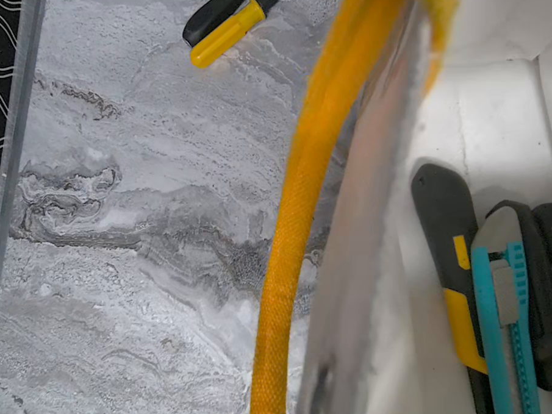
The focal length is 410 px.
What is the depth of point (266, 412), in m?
0.10
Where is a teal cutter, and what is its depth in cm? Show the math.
Location: (499, 255)
Opposite edges: (485, 360), (532, 355)
Span in pixels = sqrt((532 - 485)^2 + (360 - 355)^2) = 47 px
Real span ≈ 2.7 cm
Depth = focal length * real span / span in pixels = 410 * 2.7 / 47 = 23.6 cm
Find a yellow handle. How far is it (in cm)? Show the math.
Location: (231, 31)
Opposite edges: (192, 63), (260, 6)
Span in pixels = sqrt((260 - 192)^2 + (63 - 6)^2) = 89 px
Real span ≈ 7.4 cm
Depth = focal length * real span / span in pixels = 410 * 7.4 / 89 = 34.1 cm
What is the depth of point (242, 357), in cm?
30.4
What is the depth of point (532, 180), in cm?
27.8
